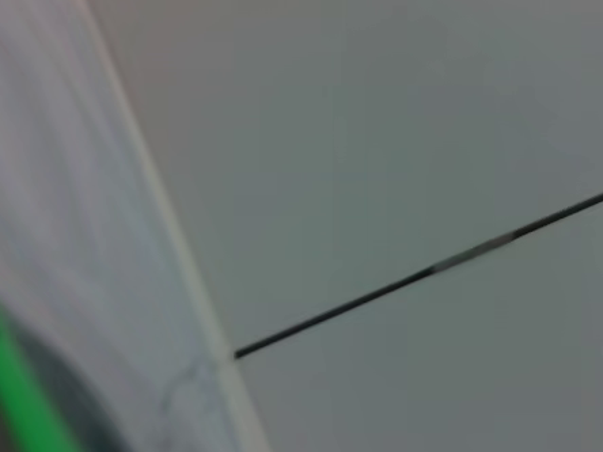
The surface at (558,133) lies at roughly 41 centimetres from the camera.
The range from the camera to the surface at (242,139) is 44 centimetres.
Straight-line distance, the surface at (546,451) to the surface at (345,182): 16 centimetres.
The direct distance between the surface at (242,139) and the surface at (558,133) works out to 16 centimetres.
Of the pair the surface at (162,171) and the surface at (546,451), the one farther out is the surface at (162,171).
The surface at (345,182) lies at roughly 43 centimetres from the camera.
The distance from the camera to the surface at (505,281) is 40 centimetres.
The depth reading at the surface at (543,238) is 40 centimetres.
